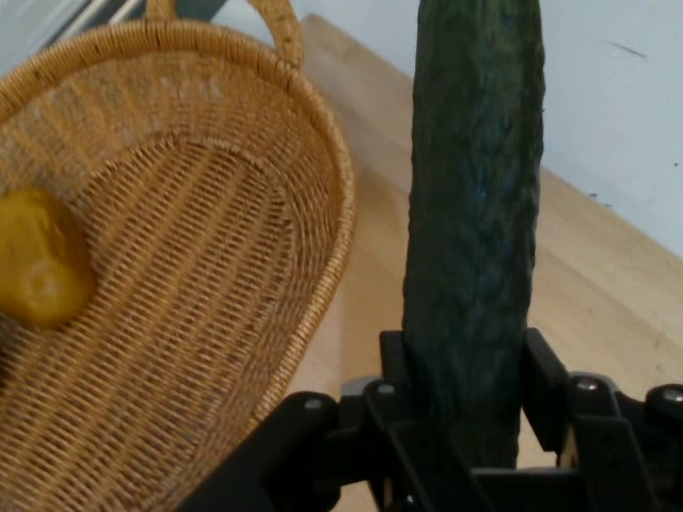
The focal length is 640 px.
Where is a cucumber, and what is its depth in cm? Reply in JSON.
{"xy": [480, 85], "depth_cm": 15.2}
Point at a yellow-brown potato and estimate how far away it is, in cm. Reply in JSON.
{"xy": [46, 271], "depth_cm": 38.2}
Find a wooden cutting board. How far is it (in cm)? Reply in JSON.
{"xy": [608, 287], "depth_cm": 38.3}
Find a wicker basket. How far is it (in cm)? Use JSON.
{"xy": [186, 138], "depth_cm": 45.6}
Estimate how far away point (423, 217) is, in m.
0.162
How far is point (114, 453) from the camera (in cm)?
38.0
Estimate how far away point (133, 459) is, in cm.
37.7
